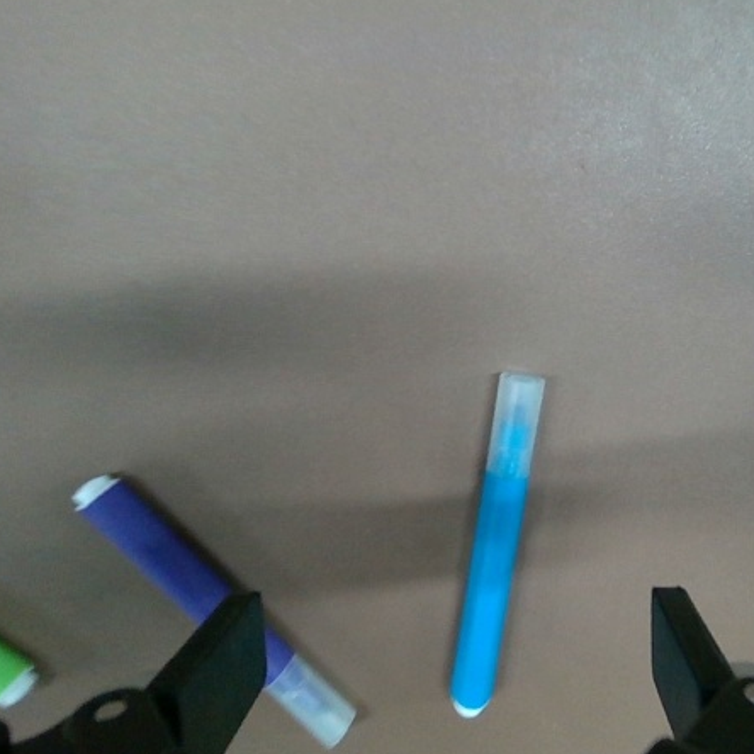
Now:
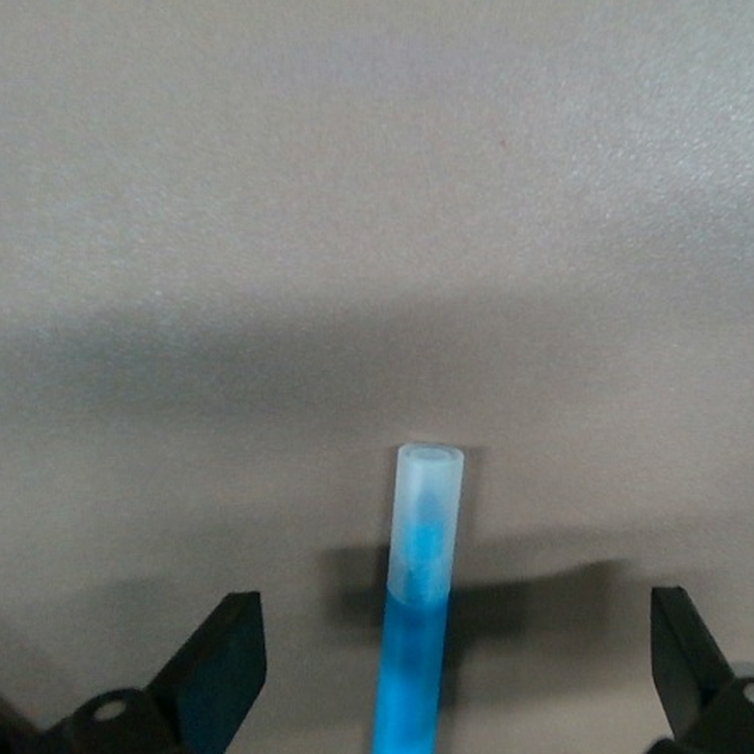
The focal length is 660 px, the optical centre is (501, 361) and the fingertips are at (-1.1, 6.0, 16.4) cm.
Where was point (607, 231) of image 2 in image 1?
[650, 228]
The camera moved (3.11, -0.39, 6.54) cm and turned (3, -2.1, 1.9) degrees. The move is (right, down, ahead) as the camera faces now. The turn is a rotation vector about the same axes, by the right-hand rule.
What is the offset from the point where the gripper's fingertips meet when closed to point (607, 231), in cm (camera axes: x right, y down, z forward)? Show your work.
Same point in image 1: (650, 228)
Lens distortion: small
Corrected for the turn = (650, 228) rotated by (-3, 2.1, -1.9) degrees = (670, 257)
Shift in x = 670 - 607 = 63 px
Pixels from centre = 670 - 501 = 169 px
Depth = (focal length * move right - pixels from centre * move ahead) / shift = (660 * 3.11 - 169 * 6.54) / 63 = (2052.6 - 1105.26) / 63 = 947.34 / 63 = 15.0 cm
Right of the camera = (x - centre x) * depth / focal length = (607 - 501) * 15.0 / 660 = 2.4 cm
Down from the camera = (y - centre y) * depth / focal length = (231 - 361) * 15.0 / 660 = -3.0 cm
Offset = (right, down, depth) - fingertips = (2.4, -3.0, 15.0) - (-1.1, 6.0, 16.4) = (3.5, -9.0, -1.4) cm
Between the fingers? no
